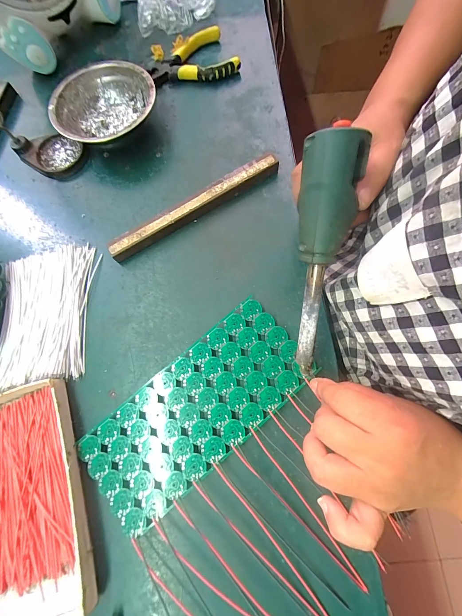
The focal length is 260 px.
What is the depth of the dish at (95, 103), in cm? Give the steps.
Edges: (48, 101), (155, 101)
Actual size ≈ 13.5 cm
Size in the image = 155 - 48 = 107 px
Distance from the camera = focal length × actual size / size in the image = 260 × 13.5 / 107 = 32.8 cm
